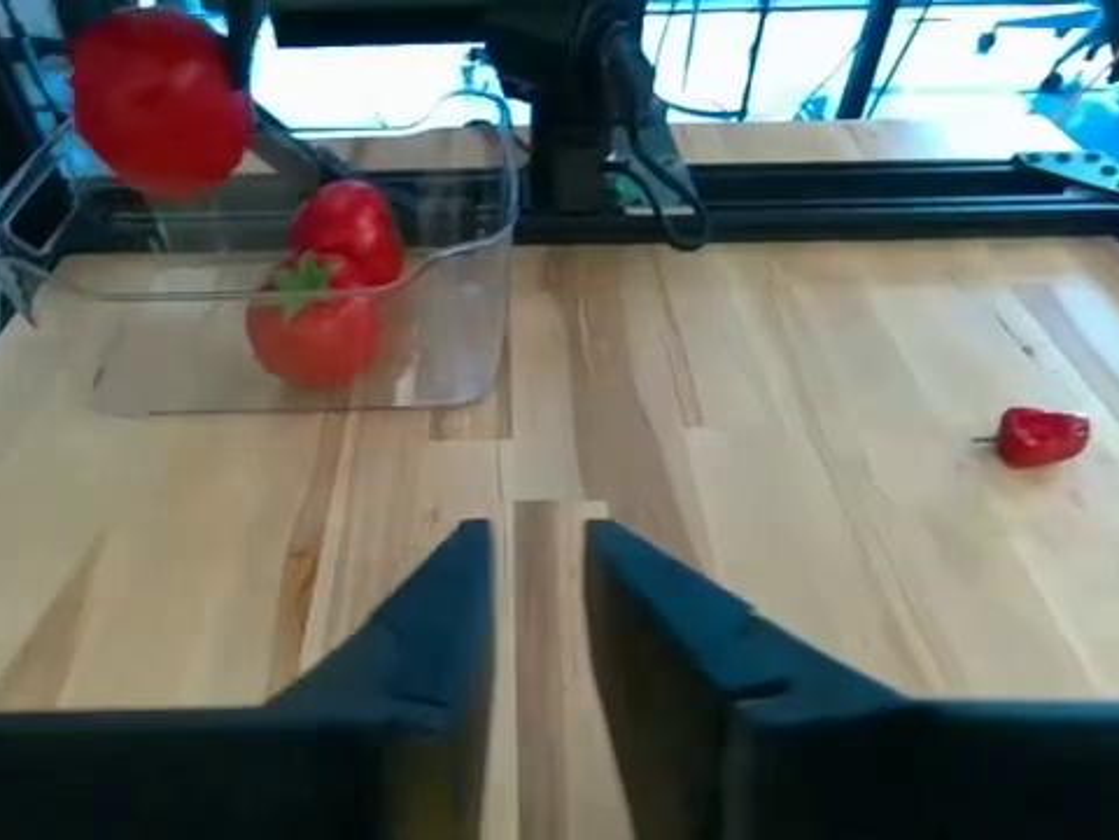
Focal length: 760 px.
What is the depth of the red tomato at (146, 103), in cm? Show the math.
Real span ≈ 6.5 cm
Edges: (73, 103), (248, 103)
Apparent span = 248 − 73 = 175 px
Distance = focal length × real span ÷ apparent span = 760 × 6.5 ÷ 175 = 28.2 cm
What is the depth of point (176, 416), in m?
0.41
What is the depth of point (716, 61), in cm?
253.6
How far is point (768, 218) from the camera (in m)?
0.51
